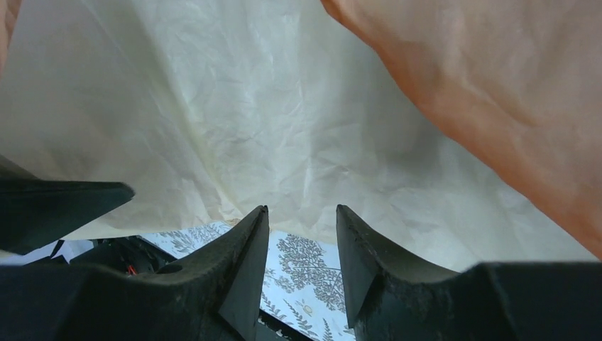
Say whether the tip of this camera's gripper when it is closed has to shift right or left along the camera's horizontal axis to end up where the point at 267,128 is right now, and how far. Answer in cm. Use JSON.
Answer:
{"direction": "left", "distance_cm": 2.3}

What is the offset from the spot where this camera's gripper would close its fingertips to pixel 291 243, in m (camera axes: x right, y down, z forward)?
(-0.009, 0.038, 0.100)

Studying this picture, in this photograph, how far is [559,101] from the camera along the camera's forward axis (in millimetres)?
121

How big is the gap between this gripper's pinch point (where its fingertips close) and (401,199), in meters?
0.062

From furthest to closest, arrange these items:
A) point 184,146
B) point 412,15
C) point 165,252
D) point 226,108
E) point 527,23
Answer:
point 165,252 → point 184,146 → point 226,108 → point 412,15 → point 527,23

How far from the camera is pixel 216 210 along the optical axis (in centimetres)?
27.9

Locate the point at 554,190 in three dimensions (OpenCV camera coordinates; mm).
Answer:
(106, 7, 128)

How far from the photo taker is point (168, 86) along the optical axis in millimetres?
240

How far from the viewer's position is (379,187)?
181mm

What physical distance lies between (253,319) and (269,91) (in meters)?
0.136

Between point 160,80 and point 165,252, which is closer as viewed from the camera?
point 160,80

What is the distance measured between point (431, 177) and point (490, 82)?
0.173 feet

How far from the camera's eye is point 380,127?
167 millimetres

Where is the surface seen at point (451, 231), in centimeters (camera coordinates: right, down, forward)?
(7.8, 3.0, 16.2)

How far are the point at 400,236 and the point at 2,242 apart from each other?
0.222 m

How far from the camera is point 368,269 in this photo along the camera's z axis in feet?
0.248

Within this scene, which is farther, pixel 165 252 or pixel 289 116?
pixel 165 252

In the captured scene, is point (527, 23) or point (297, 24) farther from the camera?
point (297, 24)

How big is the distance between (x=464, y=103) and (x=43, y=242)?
0.239m

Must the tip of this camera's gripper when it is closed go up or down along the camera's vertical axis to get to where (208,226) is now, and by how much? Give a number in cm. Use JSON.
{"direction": "down", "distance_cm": 3.6}

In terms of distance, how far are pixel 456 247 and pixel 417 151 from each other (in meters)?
0.055

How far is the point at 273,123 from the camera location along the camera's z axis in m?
0.203

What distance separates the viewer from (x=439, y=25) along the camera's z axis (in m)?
0.124

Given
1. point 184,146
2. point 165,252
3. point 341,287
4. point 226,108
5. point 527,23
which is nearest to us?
point 527,23

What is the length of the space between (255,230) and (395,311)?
0.208ft

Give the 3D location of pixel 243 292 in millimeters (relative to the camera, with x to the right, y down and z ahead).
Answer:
(-17, 33, 87)

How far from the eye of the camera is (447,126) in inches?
5.47
